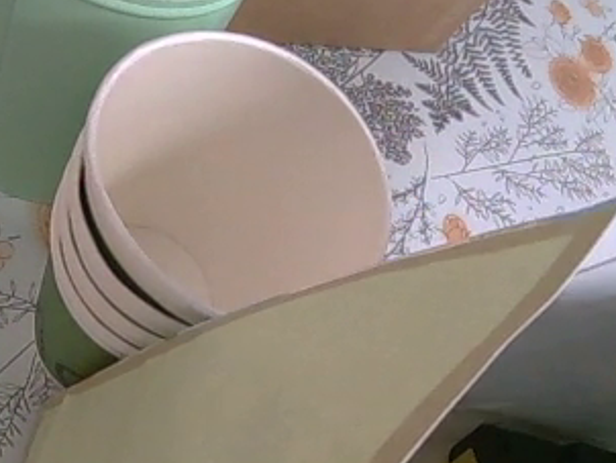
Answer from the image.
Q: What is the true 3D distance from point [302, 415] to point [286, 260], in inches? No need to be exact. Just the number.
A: 6
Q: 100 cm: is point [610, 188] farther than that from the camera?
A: no
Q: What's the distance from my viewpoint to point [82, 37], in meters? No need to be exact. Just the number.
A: 0.25
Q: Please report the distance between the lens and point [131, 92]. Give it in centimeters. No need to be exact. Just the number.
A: 22
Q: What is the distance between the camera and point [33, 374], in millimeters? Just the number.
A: 318
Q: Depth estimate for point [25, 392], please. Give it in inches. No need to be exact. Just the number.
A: 12
